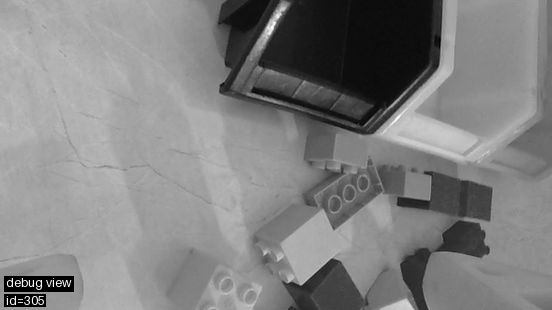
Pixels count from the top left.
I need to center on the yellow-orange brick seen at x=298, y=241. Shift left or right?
right
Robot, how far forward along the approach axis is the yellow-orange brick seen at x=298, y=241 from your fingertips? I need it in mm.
~104 millimetres
